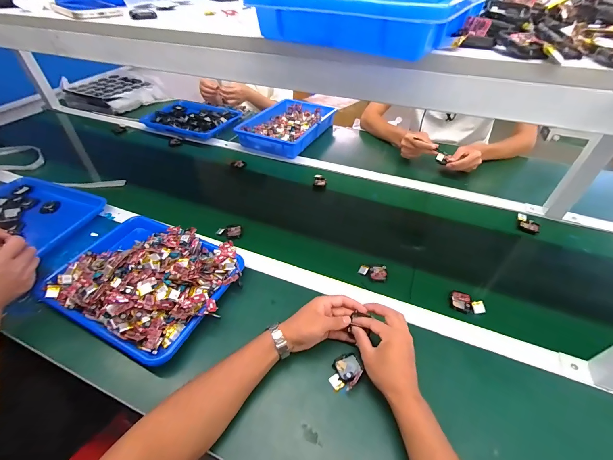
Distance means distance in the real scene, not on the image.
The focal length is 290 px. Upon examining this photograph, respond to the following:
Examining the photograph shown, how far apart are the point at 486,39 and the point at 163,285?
572 mm

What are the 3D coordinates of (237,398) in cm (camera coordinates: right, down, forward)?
(-9.9, 24.2, 41.3)

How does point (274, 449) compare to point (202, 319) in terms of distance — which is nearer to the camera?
point (274, 449)

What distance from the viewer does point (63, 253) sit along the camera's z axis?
25.23 inches

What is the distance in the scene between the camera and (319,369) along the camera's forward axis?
462 millimetres

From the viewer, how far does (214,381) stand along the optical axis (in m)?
0.403

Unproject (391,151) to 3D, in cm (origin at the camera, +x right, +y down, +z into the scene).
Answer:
(29.8, -27.5, 101.0)

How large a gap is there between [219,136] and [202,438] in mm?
915

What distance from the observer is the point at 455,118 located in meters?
1.027

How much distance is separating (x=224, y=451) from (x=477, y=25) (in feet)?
1.935

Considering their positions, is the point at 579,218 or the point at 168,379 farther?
the point at 579,218

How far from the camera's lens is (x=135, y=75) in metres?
1.288

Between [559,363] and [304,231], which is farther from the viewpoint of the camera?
[304,231]

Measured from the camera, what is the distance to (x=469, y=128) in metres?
1.017

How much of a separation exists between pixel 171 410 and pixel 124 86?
1.355 m

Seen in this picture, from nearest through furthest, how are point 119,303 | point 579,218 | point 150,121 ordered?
1. point 119,303
2. point 579,218
3. point 150,121

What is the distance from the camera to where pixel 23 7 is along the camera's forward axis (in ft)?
1.529

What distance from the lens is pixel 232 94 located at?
3.678 feet

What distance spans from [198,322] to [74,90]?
1.293m

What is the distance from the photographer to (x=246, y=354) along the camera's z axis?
42.5cm

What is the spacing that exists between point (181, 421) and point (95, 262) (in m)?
0.389

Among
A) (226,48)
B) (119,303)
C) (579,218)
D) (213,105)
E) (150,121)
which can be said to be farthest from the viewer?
(213,105)

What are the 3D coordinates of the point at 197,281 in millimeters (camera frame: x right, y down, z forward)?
(-203, 96, 536)
